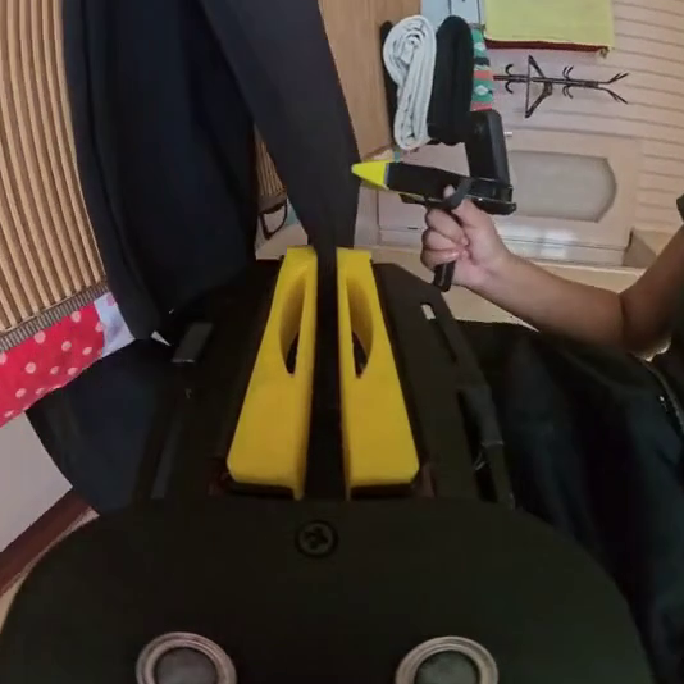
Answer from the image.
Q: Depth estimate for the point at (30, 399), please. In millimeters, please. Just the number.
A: 264
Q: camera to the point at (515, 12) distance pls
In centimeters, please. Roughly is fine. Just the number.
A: 151
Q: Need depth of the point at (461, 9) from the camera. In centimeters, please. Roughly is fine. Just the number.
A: 151
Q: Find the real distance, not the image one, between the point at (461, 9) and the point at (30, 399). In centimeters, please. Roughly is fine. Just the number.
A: 264
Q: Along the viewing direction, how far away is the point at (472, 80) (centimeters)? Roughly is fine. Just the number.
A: 90
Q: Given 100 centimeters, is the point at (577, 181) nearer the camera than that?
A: No.
